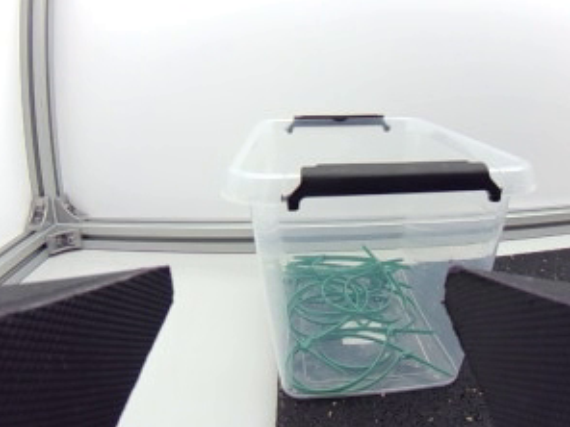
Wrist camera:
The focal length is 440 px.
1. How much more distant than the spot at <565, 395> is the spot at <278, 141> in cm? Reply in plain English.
My estimate is 44.4 cm.
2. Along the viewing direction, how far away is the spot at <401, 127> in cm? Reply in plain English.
Depth: 48.7 cm.
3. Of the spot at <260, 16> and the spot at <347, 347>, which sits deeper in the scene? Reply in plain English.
That's the spot at <260, 16>.
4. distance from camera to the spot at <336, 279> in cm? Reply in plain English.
Maybe 26.0 cm.
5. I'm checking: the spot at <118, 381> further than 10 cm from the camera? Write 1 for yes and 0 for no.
0
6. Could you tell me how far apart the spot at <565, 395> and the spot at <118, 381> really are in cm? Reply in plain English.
Estimated: 7.6 cm.
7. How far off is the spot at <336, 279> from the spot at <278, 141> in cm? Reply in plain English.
It comes to 26.5 cm.
